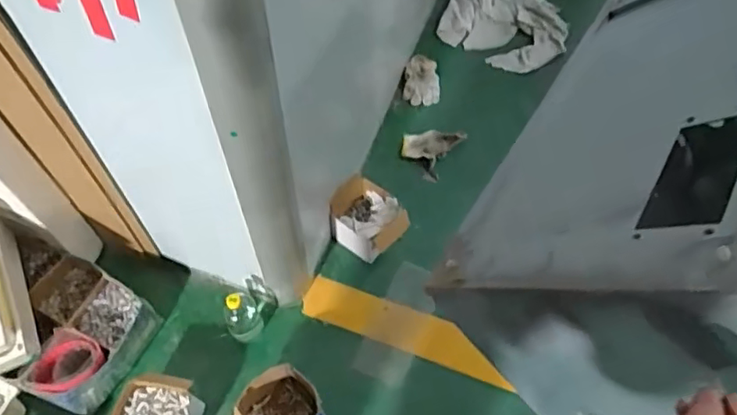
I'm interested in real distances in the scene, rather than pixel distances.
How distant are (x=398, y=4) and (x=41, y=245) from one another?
123.5 cm

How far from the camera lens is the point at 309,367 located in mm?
1309

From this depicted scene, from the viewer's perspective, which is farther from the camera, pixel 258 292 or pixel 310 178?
pixel 310 178

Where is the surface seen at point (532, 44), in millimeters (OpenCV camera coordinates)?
(519, -519, 1887)

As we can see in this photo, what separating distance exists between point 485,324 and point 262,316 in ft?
3.00

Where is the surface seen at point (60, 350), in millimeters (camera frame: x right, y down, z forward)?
(-631, 293, 1218)

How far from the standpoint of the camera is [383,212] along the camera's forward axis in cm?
144.3

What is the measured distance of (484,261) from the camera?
1.826ft

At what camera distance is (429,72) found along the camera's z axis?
5.907 feet

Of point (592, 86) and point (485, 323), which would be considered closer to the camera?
point (485, 323)

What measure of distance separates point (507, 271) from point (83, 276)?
115.2 cm

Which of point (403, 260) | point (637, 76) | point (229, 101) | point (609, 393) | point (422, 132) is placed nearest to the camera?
point (609, 393)

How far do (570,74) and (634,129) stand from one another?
192 millimetres

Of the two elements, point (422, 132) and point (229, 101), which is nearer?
point (229, 101)

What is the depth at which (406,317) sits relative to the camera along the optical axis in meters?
1.39

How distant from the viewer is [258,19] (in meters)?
0.69

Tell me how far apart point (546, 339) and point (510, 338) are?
0.128ft

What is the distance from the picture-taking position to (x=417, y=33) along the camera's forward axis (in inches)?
74.62

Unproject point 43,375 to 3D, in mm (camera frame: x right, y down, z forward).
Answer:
(-660, 341, 1206)

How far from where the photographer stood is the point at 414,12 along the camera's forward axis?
192.5 cm

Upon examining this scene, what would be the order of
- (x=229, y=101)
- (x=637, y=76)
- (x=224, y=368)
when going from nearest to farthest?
(x=637, y=76), (x=229, y=101), (x=224, y=368)

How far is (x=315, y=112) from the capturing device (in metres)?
1.02

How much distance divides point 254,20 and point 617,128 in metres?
0.42
